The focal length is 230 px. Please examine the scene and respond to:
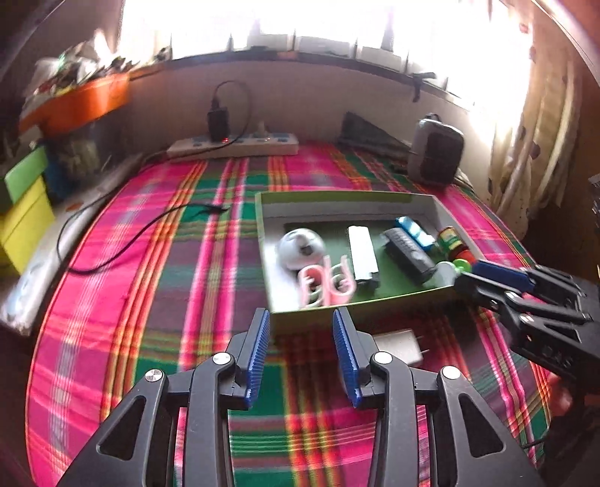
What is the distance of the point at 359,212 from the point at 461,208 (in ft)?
0.841

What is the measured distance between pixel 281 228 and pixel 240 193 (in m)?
0.094

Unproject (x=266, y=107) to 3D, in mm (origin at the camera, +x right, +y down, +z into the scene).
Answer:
(-75, -331, 438)

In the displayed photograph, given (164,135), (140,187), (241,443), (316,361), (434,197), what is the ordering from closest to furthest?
(241,443), (316,361), (434,197), (140,187), (164,135)

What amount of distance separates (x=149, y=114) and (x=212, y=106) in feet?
0.626

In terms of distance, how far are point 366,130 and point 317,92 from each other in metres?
0.146

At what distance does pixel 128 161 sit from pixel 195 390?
56.5cm

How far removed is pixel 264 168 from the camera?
1.213 ft

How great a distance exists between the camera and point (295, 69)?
385mm

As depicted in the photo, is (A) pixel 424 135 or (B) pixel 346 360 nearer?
(B) pixel 346 360

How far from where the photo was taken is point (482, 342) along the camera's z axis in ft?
0.551

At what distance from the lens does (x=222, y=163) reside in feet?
1.245

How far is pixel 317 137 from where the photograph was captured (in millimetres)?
506

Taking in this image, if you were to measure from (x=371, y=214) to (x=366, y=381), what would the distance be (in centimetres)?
24.8

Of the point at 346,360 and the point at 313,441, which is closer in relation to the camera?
the point at 346,360

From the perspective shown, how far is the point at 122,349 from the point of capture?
0.135 m

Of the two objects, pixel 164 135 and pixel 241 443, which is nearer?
pixel 241 443

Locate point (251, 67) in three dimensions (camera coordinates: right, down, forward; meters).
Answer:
(-0.103, -0.405, 0.370)

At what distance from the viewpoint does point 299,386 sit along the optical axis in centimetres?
14.1

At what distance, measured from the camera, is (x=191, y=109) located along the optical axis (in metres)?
0.406

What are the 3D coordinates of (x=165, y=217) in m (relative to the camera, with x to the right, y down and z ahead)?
(-0.168, -0.047, 0.253)

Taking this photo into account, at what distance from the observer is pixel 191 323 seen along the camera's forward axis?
0.542 feet

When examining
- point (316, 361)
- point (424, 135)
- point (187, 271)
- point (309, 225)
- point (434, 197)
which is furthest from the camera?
point (424, 135)
